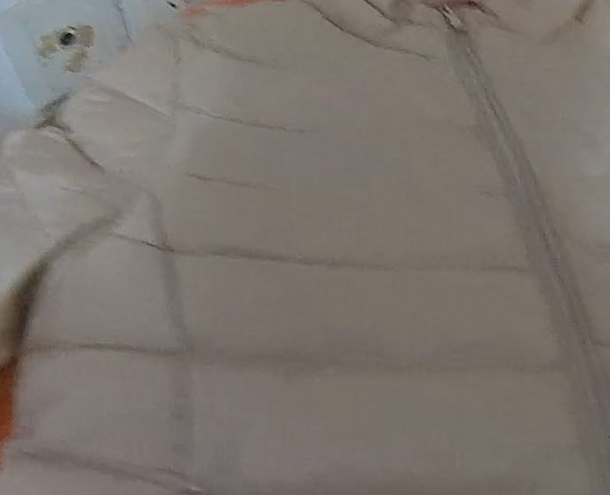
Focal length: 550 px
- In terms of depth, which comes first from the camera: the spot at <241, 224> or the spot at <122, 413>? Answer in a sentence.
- The spot at <122, 413> is nearer the lens.
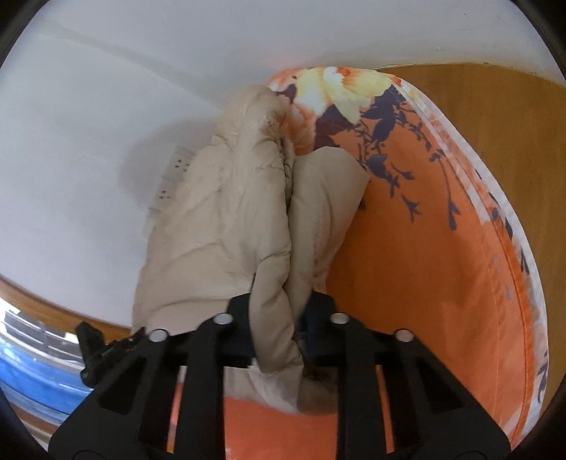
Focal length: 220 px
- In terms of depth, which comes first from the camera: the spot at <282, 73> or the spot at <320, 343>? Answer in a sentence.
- The spot at <320, 343> is nearer the lens.
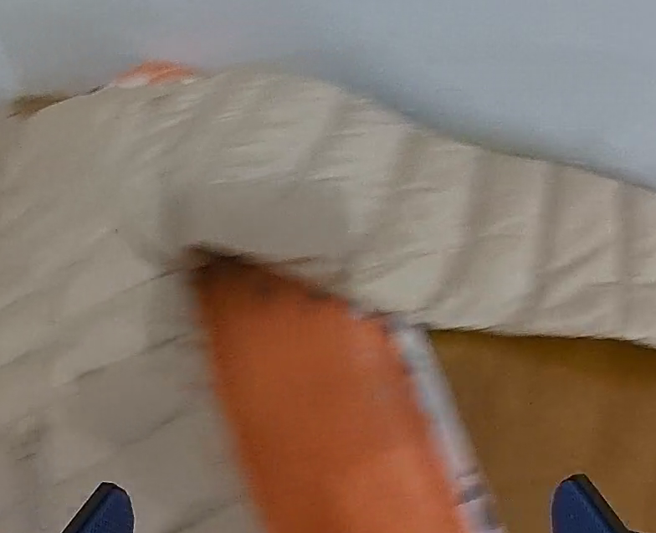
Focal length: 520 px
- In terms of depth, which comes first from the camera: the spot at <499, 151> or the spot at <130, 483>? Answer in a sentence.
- The spot at <130, 483> is nearer the lens.
